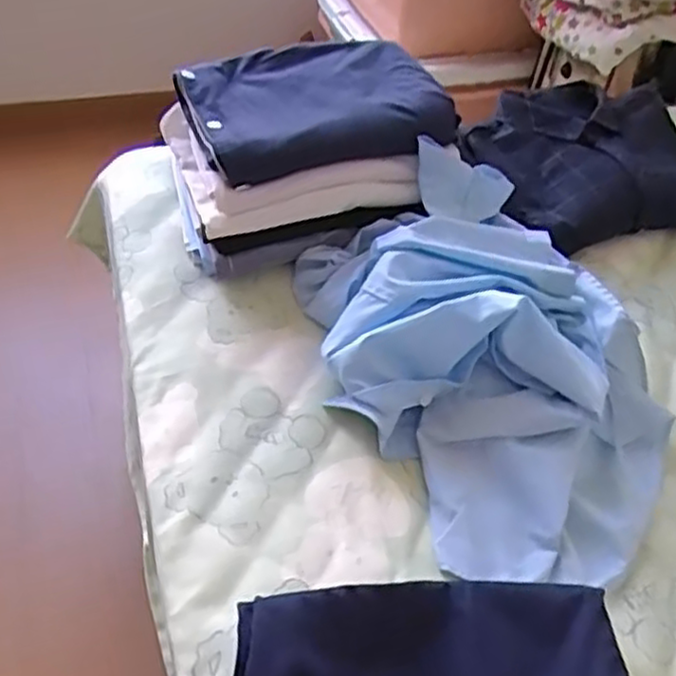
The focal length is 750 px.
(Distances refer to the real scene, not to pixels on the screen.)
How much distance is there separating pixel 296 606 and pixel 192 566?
12.1 centimetres

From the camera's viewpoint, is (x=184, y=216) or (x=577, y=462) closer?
(x=577, y=462)

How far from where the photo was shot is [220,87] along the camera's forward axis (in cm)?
84.2

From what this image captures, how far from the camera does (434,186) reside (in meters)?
0.798

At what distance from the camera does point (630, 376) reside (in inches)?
27.95

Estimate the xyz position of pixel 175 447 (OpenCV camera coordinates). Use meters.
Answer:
(-0.144, 0.097, 0.658)

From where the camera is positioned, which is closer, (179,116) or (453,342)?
(453,342)

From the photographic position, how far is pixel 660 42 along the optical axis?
1.253 m

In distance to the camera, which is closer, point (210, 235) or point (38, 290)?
point (210, 235)

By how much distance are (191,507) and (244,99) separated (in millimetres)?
453

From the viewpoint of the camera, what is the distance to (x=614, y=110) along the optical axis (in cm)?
102.5

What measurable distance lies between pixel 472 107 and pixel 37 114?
1081 millimetres

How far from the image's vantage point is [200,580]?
0.567m

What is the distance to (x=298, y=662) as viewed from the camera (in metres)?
0.462

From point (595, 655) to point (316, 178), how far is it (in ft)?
1.698

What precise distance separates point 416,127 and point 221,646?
0.543 meters

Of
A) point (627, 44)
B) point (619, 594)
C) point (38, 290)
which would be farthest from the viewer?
point (38, 290)

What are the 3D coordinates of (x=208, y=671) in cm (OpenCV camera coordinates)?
(-9.2, 23.5, 52.2)

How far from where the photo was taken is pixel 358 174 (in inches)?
31.50

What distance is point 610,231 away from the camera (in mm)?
915

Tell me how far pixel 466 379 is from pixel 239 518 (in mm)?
236

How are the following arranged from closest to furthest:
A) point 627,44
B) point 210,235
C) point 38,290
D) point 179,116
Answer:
point 210,235 → point 179,116 → point 627,44 → point 38,290

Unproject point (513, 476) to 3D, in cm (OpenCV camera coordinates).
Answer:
(14.8, 11.7, 63.4)
